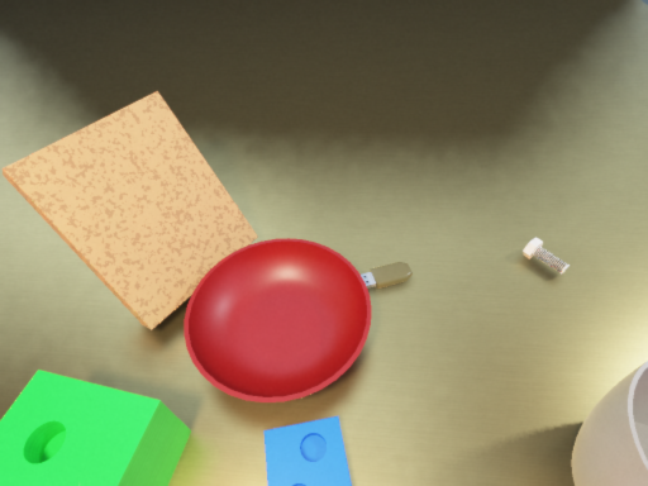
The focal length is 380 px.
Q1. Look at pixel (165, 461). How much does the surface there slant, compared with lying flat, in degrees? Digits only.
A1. 90

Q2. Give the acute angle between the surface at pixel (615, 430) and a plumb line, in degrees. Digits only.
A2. 1

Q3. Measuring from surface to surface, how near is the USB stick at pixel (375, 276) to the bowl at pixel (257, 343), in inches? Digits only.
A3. 0.6

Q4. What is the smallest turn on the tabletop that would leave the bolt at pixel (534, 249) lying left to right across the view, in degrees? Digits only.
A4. 52

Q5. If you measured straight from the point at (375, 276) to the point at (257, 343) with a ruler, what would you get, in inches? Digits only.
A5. 4.1

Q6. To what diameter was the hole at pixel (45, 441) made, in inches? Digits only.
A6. 0.8

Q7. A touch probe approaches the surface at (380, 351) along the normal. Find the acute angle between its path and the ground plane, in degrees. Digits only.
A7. 90

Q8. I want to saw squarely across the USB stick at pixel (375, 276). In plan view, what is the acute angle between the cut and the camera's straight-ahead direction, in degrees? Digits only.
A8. 16

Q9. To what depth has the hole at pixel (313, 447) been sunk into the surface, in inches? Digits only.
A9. 0.2

